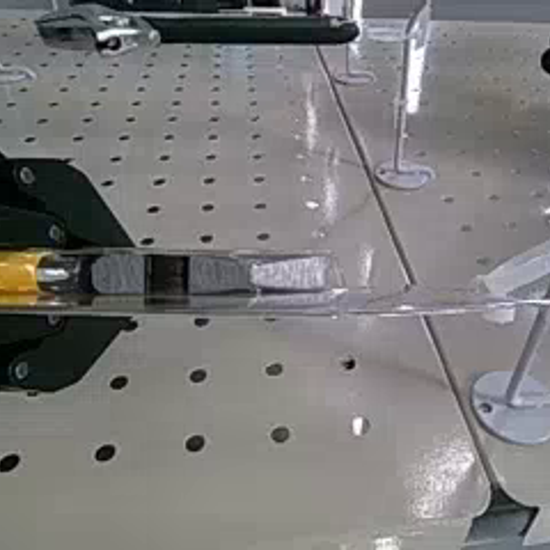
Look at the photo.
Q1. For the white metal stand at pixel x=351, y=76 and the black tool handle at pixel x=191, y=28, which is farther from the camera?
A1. Farther: the white metal stand

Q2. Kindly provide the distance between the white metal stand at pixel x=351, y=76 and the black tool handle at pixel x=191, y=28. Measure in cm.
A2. It's about 23.5 cm.

